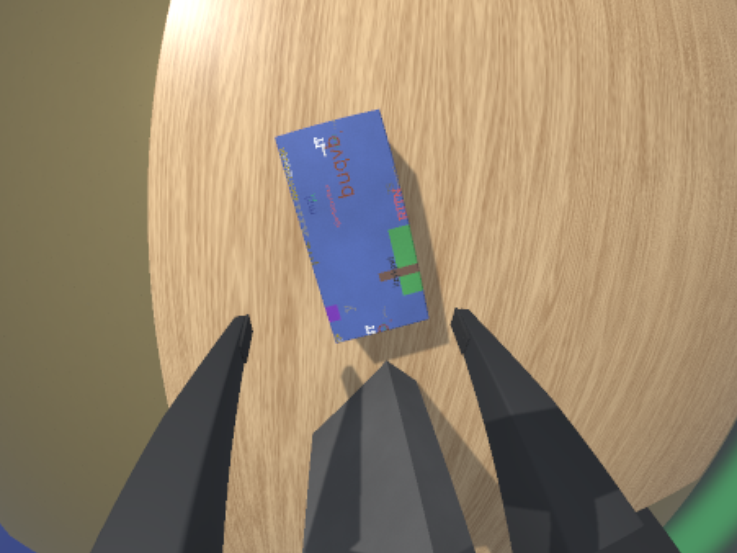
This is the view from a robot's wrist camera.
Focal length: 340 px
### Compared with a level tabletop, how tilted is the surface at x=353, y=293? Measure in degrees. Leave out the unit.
0

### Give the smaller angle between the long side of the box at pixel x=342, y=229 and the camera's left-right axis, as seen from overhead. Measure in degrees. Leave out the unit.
76

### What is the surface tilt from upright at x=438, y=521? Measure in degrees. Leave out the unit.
0

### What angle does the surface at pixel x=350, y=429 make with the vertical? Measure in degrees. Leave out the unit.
0

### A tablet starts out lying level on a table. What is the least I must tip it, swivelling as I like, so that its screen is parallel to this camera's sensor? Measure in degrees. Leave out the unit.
17

